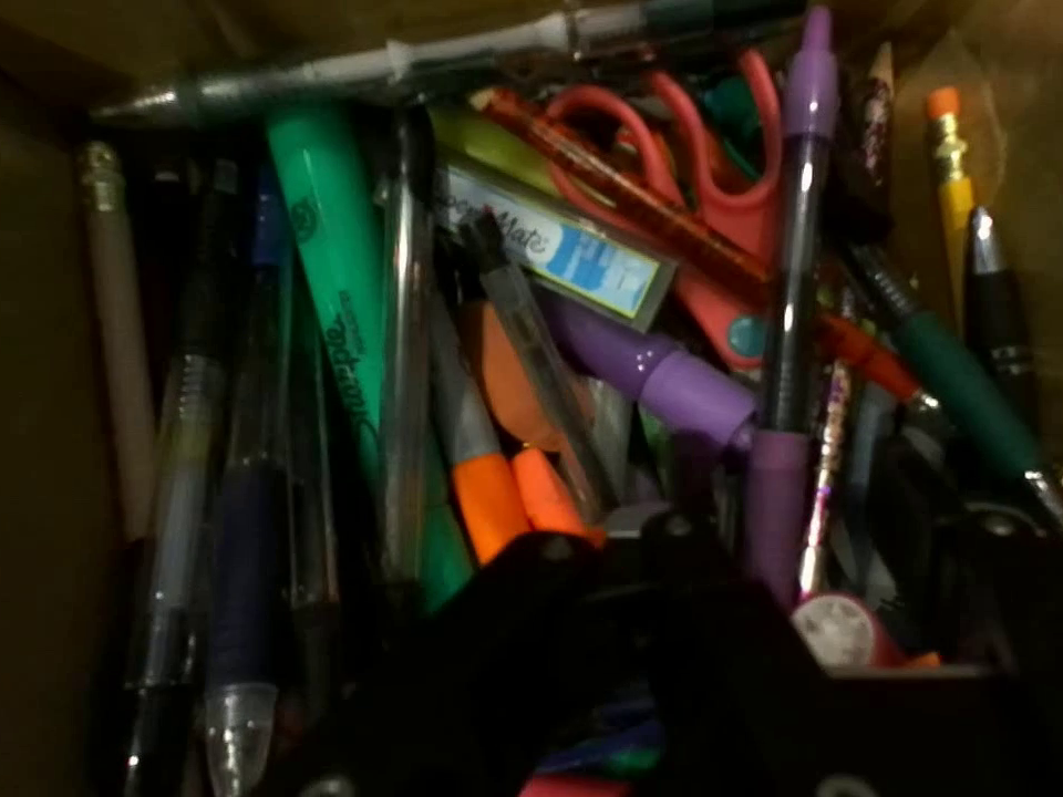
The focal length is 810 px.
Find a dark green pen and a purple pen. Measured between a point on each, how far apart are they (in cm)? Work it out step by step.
Dark green pen: pixel (951, 374), depth ≈ 16.2 cm
Purple pen: pixel (680, 389), depth ≈ 17.0 cm
Gap in the image plane ≈ 5.4 cm
Depth gap = 17.0 − 16.2 = 0.8 cm
Total distance = √(gap in the image plane² + depth gap²) = √(5.4² + 0.8²) = 5.5 cm
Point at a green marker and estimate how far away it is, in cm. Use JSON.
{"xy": [311, 136], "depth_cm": 16.8}
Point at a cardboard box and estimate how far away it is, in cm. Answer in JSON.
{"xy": [1044, 62], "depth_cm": 16.1}
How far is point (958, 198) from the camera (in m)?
0.181
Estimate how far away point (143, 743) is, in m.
0.126
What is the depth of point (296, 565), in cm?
14.0
